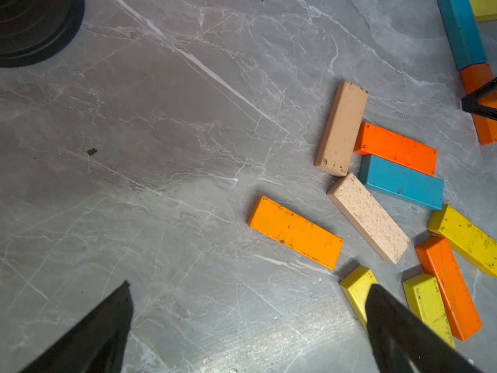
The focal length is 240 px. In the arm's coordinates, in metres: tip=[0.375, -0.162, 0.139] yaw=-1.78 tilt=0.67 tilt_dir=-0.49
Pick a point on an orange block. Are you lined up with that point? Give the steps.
Orange block: at (434, 251)
Going straight down, the gripper lands at: (222, 249)
Offset right in the image: about 0.208 m
Offset up in the image: about -0.008 m
Image right, in the arm's axes = (cos(yaw), sin(yaw)) = (cos(-1.78), sin(-1.78)) = (-0.208, -0.978)
Image up, in the arm's axes = (-sin(yaw), cos(yaw)) = (0.978, -0.208)
Move = offset right * image right + offset up * image up = 0.208 * (-0.208, -0.978) + (-0.008) * (0.978, -0.208) = (-0.051, -0.202) m
Goal = tip + move = (0.375, -0.162) + (-0.051, -0.202) = (0.324, -0.364) m
Distance to move = sqrt((-0.051)^2 + (-0.202)^2) = 0.208 m
Lined up (within 0.02 m)? 0.208 >= 0.02, so no
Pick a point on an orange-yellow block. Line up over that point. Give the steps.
Orange-yellow block: at (274, 220)
Going straight down, the gripper lands at: (222, 249)
Offset right in the image: about 0.042 m
Offset up in the image: about 0.022 m
Image right, in the arm's axes = (cos(yaw), sin(yaw)) = (cos(-1.78), sin(-1.78)) = (-0.208, -0.978)
Image up, in the arm's axes = (-sin(yaw), cos(yaw)) = (0.978, -0.208)
Move = offset right * image right + offset up * image up = 0.042 * (-0.208, -0.978) + 0.022 * (0.978, -0.208) = (0.013, -0.046) m
Goal = tip + move = (0.375, -0.162) + (0.013, -0.046) = (0.388, -0.208) m
Distance to move = sqrt(0.013^2 + (-0.046)^2) = 0.048 m
Already lined up (within 0.02 m)? 0.048 >= 0.02, so no
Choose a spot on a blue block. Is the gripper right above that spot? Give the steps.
Blue block: at (384, 177)
Going straight down, the gripper lands at: (222, 249)
Offset right in the image: about 0.156 m
Offset up in the image: about 0.060 m
Image right, in the arm's axes = (cos(yaw), sin(yaw)) = (cos(-1.78), sin(-1.78)) = (-0.208, -0.978)
Image up, in the arm's axes = (-sin(yaw), cos(yaw)) = (0.978, -0.208)
Move = offset right * image right + offset up * image up = 0.156 * (-0.208, -0.978) + 0.060 * (0.978, -0.208) = (0.026, -0.165) m
Goal = tip + move = (0.375, -0.162) + (0.026, -0.165) = (0.401, -0.327) m
Distance to move = sqrt(0.026^2 + (-0.165)^2) = 0.167 m
Lined up (within 0.02 m)? 0.167 >= 0.02, so no
